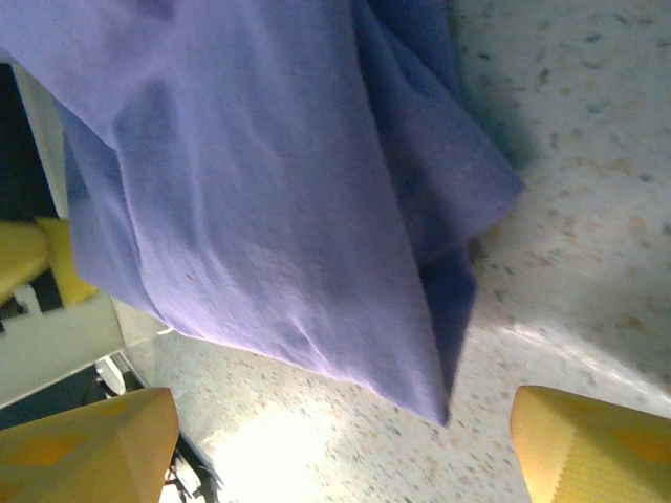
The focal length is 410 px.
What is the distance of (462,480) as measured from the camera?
148mm

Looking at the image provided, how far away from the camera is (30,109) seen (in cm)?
46.0

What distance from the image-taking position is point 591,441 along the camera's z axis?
2.58 inches

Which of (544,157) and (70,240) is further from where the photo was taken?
(70,240)

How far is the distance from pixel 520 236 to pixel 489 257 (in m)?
0.011

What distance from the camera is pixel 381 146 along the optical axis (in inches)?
3.91

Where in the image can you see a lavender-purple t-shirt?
(262, 189)

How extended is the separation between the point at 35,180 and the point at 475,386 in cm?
63.5

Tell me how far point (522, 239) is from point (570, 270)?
1.3 cm

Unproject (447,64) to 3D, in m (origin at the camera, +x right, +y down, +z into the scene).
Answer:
(0.027, -0.046, 0.098)

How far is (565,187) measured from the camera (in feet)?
0.303

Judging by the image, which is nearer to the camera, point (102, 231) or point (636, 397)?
point (636, 397)

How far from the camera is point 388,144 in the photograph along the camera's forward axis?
0.099m

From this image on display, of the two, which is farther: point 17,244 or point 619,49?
point 17,244

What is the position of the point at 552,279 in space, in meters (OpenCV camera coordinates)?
(0.053, 0.006, 0.101)

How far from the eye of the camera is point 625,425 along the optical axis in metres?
0.071

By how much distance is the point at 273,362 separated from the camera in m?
0.225

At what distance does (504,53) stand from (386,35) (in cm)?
2.7
